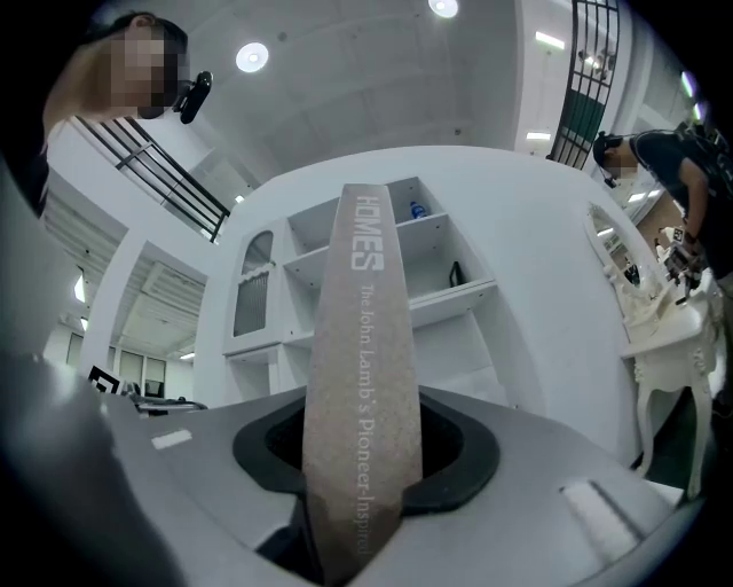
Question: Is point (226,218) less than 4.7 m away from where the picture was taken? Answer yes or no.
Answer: Yes.

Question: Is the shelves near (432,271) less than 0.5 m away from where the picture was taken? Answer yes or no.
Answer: No.

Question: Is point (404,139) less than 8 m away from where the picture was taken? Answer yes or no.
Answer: Yes.

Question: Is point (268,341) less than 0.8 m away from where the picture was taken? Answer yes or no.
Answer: Yes.

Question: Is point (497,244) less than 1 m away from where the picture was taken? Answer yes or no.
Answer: Yes.

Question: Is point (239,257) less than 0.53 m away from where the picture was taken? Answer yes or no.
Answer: No.

